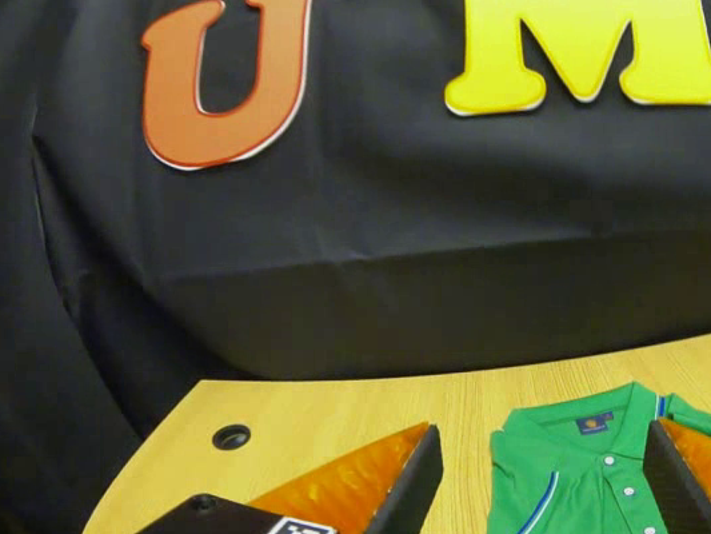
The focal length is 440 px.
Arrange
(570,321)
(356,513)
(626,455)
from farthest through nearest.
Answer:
1. (570,321)
2. (626,455)
3. (356,513)

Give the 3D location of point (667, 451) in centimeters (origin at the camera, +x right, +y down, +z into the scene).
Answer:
(8.7, 6.7, 9.2)

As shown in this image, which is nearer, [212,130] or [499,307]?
[499,307]

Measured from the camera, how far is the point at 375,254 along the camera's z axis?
51.6 cm

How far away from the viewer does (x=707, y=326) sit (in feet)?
1.371

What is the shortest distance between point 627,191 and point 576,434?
1.027 feet

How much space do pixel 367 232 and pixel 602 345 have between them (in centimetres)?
34.0

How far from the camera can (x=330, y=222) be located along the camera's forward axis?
527 millimetres

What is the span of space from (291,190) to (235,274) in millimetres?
154

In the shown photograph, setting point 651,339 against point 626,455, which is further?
point 651,339

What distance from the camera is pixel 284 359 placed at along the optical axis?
608 mm

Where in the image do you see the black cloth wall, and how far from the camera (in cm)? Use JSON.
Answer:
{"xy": [548, 240], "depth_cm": 44.5}

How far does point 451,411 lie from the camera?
447 millimetres

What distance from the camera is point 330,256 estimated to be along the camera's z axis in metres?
0.536

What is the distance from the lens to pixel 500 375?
497mm

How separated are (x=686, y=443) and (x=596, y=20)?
1.681 ft

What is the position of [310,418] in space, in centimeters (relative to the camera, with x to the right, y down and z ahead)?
(-6.9, 20.0, 49.2)

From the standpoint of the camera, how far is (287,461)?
0.415 m
